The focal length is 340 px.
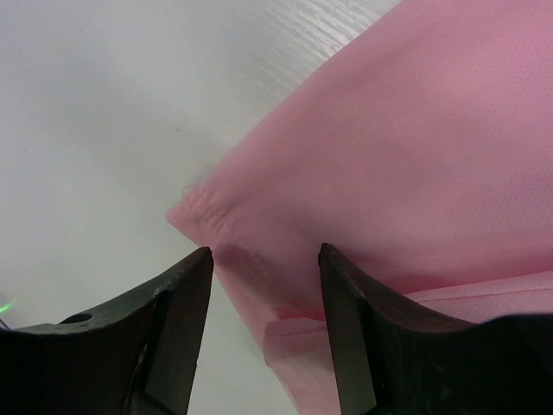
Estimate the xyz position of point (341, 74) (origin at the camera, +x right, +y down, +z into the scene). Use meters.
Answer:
(0.023, -0.050, 0.125)

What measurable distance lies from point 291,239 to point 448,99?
0.081m

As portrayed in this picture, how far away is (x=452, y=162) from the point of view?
11.6 cm

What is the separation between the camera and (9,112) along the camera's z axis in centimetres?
21.0

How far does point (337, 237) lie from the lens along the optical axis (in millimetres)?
141

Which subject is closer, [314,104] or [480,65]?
[480,65]

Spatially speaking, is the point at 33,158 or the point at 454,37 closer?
the point at 454,37

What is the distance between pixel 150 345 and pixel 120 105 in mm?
137

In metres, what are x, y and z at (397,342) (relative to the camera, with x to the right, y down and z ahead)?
(0.019, 0.021, 0.055)

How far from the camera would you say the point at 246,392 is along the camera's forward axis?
18.7cm

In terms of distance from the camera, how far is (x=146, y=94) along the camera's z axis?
16.4 cm

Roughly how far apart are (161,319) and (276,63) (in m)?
0.103

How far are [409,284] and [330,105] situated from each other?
7.6 centimetres

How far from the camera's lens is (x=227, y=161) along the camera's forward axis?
15.3cm

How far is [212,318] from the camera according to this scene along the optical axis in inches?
7.21

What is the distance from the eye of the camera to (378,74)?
0.120 metres

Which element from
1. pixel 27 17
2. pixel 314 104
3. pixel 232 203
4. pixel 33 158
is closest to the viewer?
pixel 314 104

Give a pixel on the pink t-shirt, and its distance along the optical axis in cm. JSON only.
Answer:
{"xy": [389, 147], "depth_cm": 12.3}
